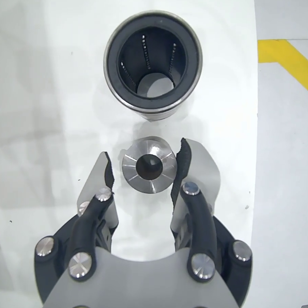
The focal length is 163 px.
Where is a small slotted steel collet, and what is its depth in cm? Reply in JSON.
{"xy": [147, 170], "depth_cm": 10.6}
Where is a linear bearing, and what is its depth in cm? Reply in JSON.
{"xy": [152, 64], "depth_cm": 12.6}
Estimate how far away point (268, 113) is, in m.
0.664
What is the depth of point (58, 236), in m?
0.076
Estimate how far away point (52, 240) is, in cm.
7.2
